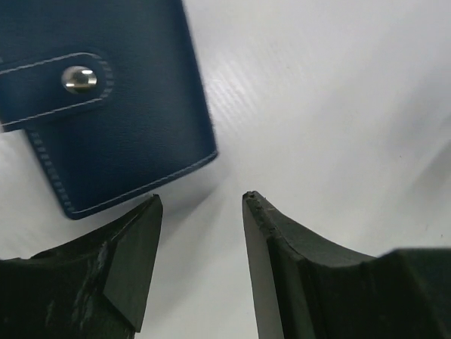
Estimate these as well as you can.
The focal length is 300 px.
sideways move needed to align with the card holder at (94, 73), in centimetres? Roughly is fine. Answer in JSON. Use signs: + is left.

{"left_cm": 4}

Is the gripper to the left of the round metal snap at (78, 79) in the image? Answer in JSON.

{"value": false}

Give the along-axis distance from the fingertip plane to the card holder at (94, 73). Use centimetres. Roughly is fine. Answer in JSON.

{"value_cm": 1}

